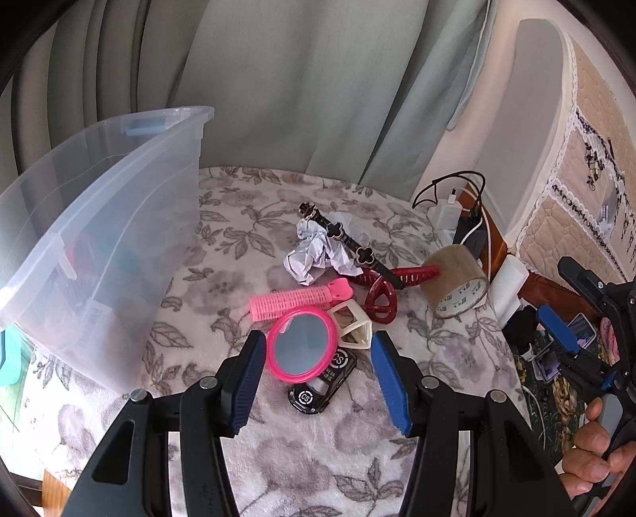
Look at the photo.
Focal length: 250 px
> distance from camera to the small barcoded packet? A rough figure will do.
no small barcoded packet in this image
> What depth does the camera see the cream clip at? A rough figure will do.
8 inches
